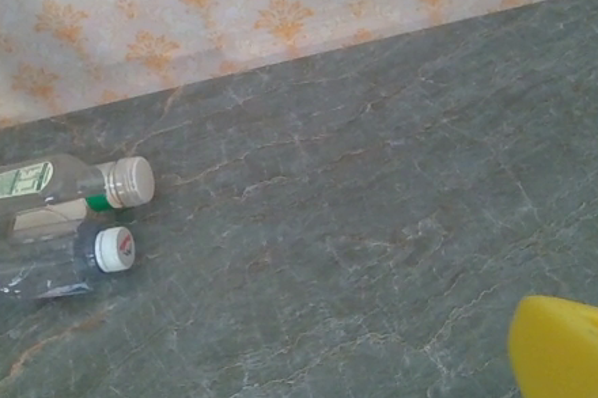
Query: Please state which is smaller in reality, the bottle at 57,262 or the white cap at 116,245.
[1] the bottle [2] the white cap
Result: 2
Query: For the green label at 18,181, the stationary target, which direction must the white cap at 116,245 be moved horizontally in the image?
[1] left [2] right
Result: 1
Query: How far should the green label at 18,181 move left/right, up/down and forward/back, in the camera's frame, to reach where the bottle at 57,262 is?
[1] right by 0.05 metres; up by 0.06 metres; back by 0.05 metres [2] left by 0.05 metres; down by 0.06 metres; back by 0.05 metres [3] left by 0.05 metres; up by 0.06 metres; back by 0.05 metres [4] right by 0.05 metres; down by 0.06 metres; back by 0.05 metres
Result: 4
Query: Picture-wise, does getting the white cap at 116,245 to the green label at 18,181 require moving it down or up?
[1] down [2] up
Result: 2
